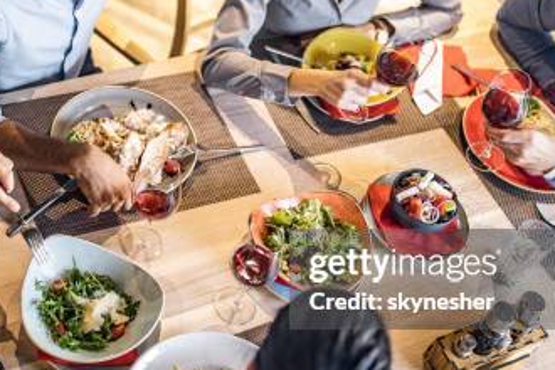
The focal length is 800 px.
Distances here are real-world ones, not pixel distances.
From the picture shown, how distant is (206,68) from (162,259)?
505mm

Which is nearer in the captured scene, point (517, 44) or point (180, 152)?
point (180, 152)

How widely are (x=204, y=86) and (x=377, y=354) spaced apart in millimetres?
1036

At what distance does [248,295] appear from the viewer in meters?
1.66

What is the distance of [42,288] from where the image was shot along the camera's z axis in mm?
1506

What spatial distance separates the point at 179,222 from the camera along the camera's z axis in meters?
1.71

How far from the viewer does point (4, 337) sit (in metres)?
1.48

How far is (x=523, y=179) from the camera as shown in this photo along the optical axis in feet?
6.48

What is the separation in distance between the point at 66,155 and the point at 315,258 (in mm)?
561

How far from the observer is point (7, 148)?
5.43 feet

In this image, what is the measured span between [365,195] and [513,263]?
0.35 meters

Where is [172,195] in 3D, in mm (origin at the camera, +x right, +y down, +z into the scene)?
(-226, 24, 1714)

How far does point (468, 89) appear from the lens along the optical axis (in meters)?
2.12

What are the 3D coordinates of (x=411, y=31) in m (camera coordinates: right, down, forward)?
(0.36, -0.42, 2.21)

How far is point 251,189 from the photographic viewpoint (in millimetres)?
1802

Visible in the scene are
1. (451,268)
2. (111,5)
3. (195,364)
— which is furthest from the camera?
(111,5)

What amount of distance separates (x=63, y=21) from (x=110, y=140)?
1.34 feet

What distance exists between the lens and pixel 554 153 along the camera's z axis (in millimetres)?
1866

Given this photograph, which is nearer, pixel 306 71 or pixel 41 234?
pixel 41 234

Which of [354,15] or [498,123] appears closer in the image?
[498,123]

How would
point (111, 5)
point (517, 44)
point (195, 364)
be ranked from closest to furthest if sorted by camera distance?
point (195, 364), point (517, 44), point (111, 5)

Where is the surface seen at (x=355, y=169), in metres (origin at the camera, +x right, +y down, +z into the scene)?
(0.18, -0.04, 1.91)

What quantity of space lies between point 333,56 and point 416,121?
0.26m
